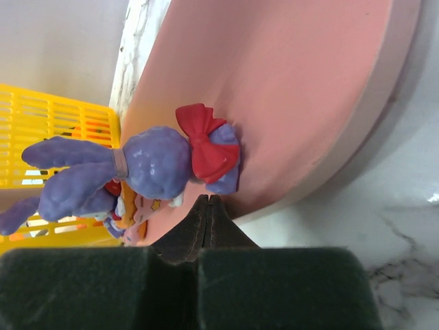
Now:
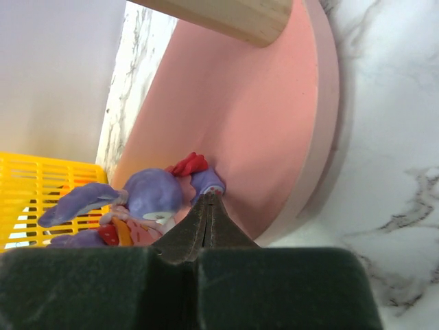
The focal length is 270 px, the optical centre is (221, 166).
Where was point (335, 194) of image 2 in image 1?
[381, 157]
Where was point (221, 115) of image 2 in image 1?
[246, 49]
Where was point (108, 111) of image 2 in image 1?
[121, 49]
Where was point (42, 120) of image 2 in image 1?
[53, 55]
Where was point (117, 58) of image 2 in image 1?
out of view
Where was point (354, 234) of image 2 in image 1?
[399, 209]
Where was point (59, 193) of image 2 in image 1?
[71, 134]
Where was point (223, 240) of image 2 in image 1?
on the gripper
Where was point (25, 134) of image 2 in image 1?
[36, 69]
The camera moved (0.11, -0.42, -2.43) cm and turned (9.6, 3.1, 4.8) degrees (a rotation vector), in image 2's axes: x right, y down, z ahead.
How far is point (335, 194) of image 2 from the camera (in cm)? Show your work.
Same point in image 1: (381, 157)
Lens distortion: small
Corrected for the turn = (381, 157) rotated by (-9.6, -3.1, -4.8) degrees = (363, 190)
Disparity in x = 363 - 335 = 28 px
Pixels from centre = 363 - 221 = 142 px
Depth = (focal length * move right - pixels from centre * move ahead) / disparity = (270 * 0.11 - 142 * (-2.43)) / 28 = (29.7 - (-345.06)) / 28 = 374.76 / 28 = 13.4 cm
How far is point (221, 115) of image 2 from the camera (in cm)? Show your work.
Same point in image 1: (246, 49)
Lens distortion: small
Corrected for the turn = (246, 49) rotated by (-9.6, -3.1, -4.8) degrees = (223, 99)
Disparity in y = 99 - 115 = -16 px
Pixels from centre = 99 - 166 = -67 px
Depth = (focal length * move down - pixels from centre * move ahead) / disparity = (270 * (-0.42) - (-67) * (-2.43)) / (-16) = (-113.4 - 162.81) / (-16) = -276.21 / (-16) = 17.3 cm
